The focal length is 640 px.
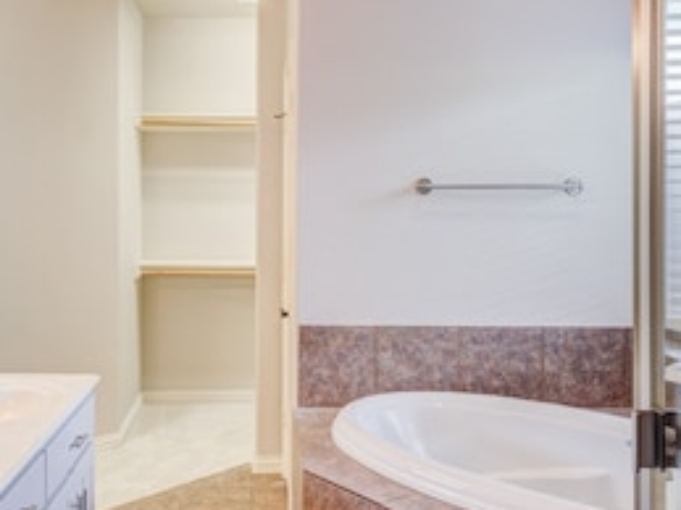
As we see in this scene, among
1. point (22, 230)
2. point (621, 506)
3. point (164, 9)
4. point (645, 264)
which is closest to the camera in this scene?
point (645, 264)

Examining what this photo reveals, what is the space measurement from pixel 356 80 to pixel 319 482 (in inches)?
55.2

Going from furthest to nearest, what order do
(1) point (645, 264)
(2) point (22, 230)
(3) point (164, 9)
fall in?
(3) point (164, 9) > (2) point (22, 230) > (1) point (645, 264)

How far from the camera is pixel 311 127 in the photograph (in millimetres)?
2383

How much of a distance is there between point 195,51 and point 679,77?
10.6 feet

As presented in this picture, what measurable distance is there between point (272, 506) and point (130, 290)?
1.44 metres

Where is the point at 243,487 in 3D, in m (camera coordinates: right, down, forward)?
(-0.49, 1.08, 3.08)

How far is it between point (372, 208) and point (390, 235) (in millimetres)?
122

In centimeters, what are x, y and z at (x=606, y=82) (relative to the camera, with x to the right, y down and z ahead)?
(97, -67, 253)

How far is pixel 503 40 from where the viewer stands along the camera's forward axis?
2.46m

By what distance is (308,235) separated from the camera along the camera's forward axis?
2.42 m

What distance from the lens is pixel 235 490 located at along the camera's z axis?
304 cm

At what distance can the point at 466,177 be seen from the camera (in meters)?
2.49

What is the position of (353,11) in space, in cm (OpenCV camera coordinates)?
(3, -93, 237)

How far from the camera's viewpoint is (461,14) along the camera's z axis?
95.8 inches

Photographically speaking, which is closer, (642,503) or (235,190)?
(642,503)

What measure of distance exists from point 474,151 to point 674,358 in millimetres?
1289

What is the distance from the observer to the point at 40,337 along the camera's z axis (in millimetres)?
3156

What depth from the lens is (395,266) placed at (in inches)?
97.6

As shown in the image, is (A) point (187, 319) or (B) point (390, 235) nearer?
(B) point (390, 235)

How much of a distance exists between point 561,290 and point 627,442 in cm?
56

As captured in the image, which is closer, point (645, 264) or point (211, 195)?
point (645, 264)

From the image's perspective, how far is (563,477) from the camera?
230 centimetres
